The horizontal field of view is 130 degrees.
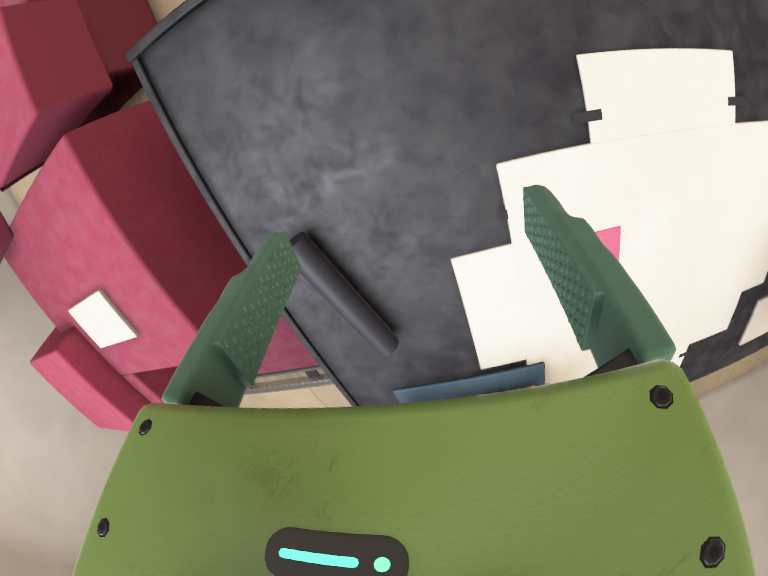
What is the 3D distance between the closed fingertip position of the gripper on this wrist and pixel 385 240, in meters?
0.246

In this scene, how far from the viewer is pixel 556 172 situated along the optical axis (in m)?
0.311

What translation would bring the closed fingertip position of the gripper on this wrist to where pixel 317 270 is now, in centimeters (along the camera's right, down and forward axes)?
(-8.4, 0.5, 23.7)

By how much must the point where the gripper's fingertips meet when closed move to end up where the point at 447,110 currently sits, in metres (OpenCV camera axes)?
(0.052, -0.144, 0.147)

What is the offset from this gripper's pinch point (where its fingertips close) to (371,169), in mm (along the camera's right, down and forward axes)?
(-21, -97, 191)

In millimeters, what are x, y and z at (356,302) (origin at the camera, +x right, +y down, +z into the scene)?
(-34, 18, 415)

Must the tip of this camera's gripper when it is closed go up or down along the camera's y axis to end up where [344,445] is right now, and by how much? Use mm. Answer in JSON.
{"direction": "down", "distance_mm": 48}

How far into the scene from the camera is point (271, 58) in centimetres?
26.4

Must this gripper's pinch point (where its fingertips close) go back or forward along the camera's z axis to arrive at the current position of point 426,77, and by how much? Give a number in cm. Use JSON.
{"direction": "forward", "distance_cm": 12.8}

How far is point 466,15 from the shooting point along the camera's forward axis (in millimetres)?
229

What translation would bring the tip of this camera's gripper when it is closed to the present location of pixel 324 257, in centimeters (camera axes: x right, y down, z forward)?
(-7.8, -1.0, 24.7)

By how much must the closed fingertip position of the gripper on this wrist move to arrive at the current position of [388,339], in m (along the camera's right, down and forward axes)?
(-0.002, 0.094, 0.306)

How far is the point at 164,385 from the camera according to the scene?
2.836ft

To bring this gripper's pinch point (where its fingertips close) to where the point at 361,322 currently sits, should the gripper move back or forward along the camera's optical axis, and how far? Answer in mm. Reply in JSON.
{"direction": "forward", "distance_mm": 281}

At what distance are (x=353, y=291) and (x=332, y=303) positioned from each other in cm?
3.0

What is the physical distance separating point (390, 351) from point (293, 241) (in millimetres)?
197

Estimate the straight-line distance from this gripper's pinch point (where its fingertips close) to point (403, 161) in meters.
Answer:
0.211

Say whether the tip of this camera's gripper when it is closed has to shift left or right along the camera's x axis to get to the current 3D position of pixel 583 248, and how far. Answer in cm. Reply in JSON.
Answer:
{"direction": "right", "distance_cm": 4.9}

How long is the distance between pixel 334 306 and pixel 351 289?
1.16 inches

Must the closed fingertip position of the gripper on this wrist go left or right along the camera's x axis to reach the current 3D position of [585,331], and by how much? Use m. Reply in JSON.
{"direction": "right", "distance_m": 0.046}
